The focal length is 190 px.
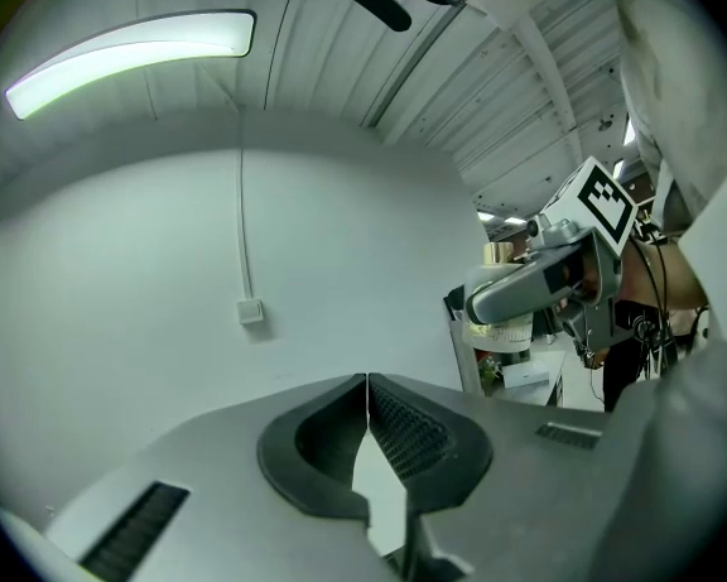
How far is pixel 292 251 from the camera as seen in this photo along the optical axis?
778mm

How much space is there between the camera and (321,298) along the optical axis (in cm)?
79.4

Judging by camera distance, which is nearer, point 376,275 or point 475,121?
point 376,275

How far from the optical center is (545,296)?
99 mm

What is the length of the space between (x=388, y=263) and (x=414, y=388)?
92.2 centimetres

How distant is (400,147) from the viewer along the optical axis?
130.8cm

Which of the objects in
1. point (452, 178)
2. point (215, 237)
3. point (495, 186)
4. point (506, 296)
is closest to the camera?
point (506, 296)

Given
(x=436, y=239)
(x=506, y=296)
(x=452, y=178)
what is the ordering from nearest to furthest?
(x=506, y=296), (x=436, y=239), (x=452, y=178)

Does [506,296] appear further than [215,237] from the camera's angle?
No

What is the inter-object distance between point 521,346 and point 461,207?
1.716 metres

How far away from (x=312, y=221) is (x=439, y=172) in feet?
4.421

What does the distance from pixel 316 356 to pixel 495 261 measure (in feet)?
2.369

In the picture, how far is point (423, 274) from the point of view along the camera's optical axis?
1085mm

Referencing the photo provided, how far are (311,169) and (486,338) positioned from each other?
1.092 m

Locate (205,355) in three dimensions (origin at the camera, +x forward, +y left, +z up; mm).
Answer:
(557, 569, -235)

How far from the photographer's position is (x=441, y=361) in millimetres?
1015

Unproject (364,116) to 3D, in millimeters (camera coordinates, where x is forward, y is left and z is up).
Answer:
(1118, 2, 1303)

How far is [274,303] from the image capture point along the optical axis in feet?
2.320

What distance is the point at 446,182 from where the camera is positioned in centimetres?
147.5

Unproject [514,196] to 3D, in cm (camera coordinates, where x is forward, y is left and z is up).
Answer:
(309.4, -316.2, 197.6)

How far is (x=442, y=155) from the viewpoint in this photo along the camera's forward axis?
160.6 cm

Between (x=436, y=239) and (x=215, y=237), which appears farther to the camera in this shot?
(x=436, y=239)

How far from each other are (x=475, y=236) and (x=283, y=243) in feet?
4.970
